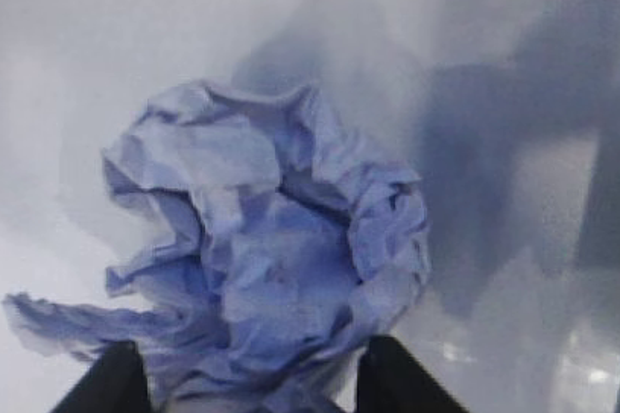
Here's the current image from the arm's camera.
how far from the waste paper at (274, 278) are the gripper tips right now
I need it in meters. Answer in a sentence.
Right now, the waste paper at (274, 278) is 0.015 m from the gripper tips.
